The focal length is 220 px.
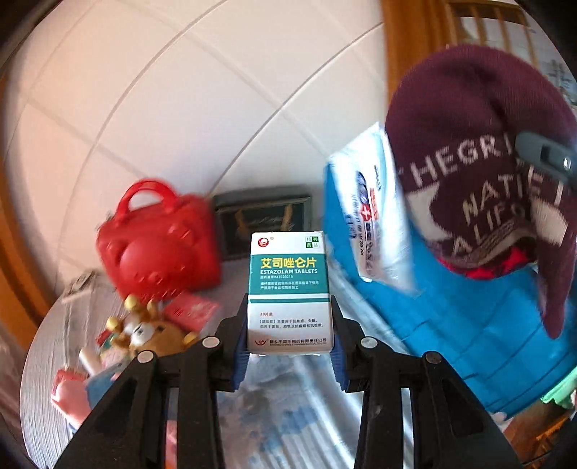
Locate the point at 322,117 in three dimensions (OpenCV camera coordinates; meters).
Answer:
(0.120, -0.432, 0.662)

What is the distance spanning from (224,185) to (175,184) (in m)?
0.16

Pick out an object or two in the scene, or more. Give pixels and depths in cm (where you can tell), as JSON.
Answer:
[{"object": "red bear-shaped case", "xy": [159, 245], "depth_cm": 40.3}, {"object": "dark gift bag", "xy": [263, 217], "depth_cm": 59.4}, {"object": "maroon knit cap", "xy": [480, 173]}, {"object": "brown plush bear", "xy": [152, 332], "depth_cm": 31.1}, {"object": "white packet", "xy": [368, 213]}]

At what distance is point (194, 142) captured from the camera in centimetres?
55.5

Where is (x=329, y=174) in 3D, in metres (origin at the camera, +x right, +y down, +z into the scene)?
(0.087, -0.144, 0.442)

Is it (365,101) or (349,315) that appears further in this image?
(365,101)

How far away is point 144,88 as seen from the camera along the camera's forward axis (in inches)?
16.07

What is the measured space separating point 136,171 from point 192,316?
455 mm

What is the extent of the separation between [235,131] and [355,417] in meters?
0.74

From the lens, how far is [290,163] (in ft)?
2.32

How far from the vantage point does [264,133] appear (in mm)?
623

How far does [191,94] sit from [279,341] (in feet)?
2.18

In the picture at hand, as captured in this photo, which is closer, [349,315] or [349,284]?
[349,315]

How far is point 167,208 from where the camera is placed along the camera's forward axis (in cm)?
41.1

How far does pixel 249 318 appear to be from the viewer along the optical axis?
0.09 meters

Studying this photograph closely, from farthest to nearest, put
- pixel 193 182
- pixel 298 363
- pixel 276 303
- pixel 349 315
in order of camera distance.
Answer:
pixel 193 182 → pixel 349 315 → pixel 298 363 → pixel 276 303

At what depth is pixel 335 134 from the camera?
2.336 feet

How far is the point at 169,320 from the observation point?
0.39 meters
